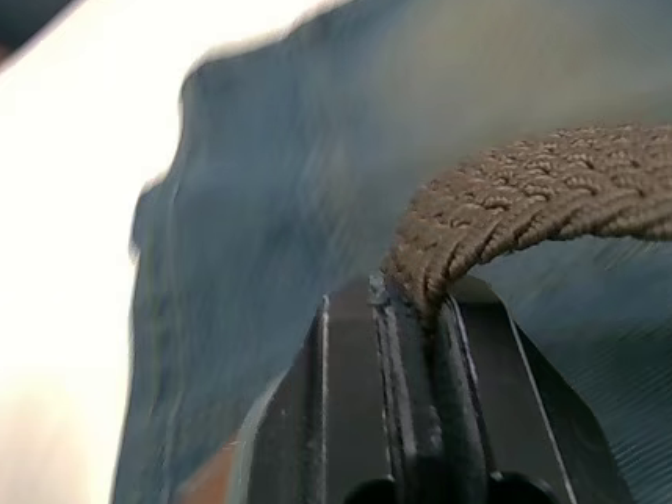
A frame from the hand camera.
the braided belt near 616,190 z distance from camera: 2.7 inches
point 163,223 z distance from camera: 9.4 inches
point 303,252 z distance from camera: 7.5 inches
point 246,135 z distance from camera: 10.4 inches
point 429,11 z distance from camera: 10.3 inches
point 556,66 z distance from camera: 7.6 inches
